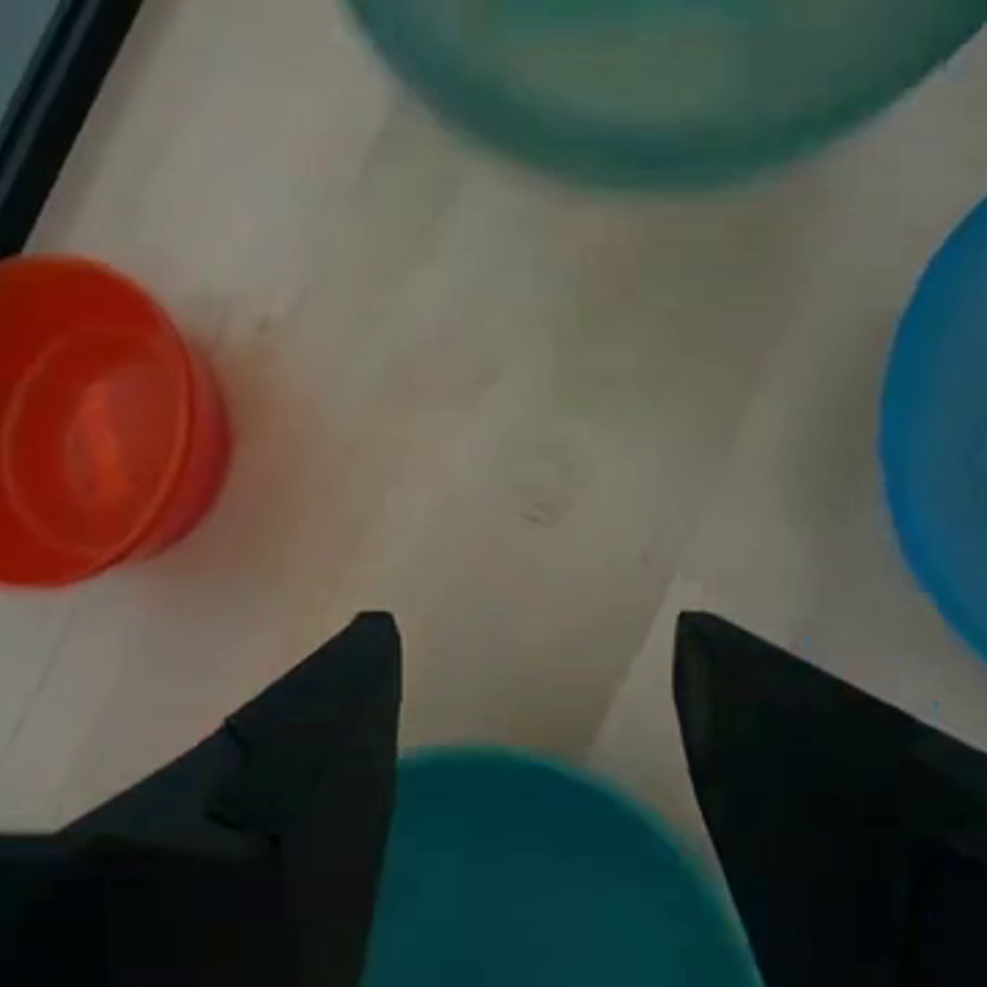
Aligning the TCP with the teal bowl seen at <549, 892> requires a shift to the right.
The fingertips would draw level with the teal bowl seen at <549, 892> after a forward move of 0.131 metres.
Measured in the wrist cam image, the teal bowl seen at <549, 892>'s vertical distance from the end effector's aim line is 0.162 metres down.
